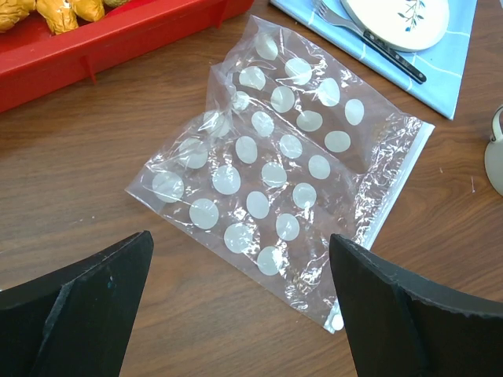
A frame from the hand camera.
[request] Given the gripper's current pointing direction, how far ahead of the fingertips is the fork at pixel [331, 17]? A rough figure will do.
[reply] 36 centimeters.
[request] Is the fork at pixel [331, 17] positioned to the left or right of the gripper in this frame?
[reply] Right.
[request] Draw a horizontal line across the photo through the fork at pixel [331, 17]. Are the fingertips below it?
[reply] Yes.
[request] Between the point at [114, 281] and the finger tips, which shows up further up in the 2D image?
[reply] The finger tips.
